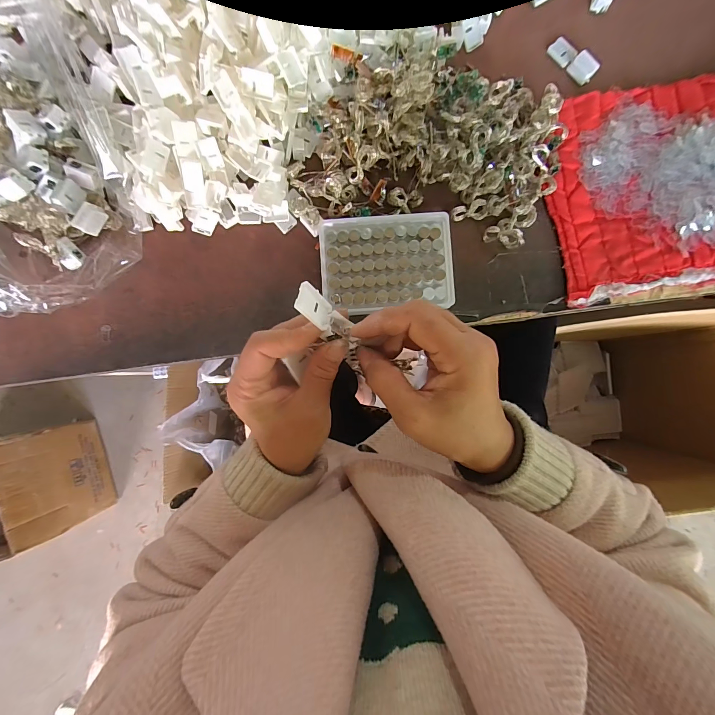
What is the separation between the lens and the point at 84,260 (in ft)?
1.112

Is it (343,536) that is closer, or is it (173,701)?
(173,701)

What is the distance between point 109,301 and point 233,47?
270 mm

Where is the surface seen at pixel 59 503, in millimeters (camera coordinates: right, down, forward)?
(-750, 367, 851)

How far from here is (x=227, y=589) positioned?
210mm

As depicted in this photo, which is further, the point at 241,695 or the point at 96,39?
the point at 96,39

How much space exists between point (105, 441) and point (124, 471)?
0.362 ft

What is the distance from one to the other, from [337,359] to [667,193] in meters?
0.401

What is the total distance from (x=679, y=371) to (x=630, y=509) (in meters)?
0.761

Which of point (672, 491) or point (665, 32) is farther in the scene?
point (672, 491)

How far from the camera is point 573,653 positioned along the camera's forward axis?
0.145m

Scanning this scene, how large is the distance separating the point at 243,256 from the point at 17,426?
1251mm

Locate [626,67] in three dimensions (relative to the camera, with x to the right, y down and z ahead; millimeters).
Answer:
(299, -323, 376)

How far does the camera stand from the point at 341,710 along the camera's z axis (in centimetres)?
15.0

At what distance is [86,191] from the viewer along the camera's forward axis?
1.084ft

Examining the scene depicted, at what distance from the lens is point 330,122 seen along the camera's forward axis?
13.24 inches

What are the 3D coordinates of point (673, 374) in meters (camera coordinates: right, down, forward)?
(0.752, 0.040, 0.806)

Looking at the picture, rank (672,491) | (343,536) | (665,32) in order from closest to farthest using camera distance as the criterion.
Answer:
(343,536)
(665,32)
(672,491)

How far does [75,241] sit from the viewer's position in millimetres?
336

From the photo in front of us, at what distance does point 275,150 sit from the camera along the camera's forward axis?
1.131 feet

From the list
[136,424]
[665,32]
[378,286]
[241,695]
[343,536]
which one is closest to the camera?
[241,695]

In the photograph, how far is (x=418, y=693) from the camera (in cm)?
15.6

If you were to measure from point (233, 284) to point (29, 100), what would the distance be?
250 millimetres
